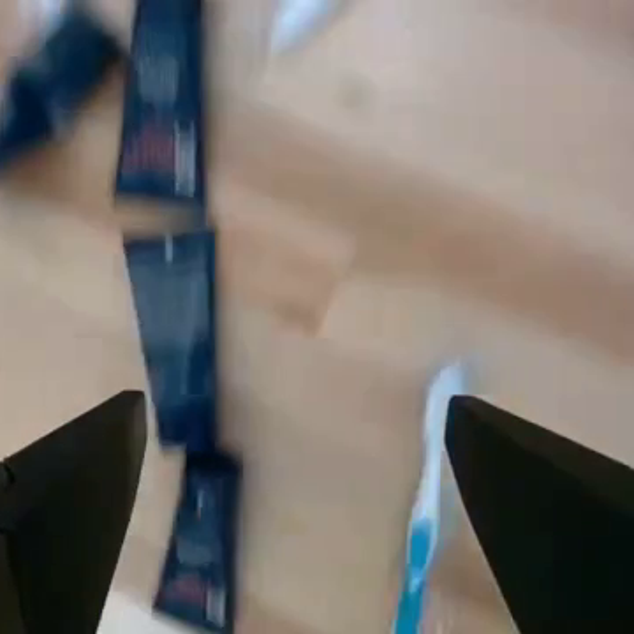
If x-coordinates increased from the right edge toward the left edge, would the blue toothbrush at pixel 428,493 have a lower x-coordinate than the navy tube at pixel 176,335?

yes

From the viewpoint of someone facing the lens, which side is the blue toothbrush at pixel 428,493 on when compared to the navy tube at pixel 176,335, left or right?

left

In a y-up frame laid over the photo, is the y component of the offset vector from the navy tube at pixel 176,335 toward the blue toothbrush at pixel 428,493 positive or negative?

negative

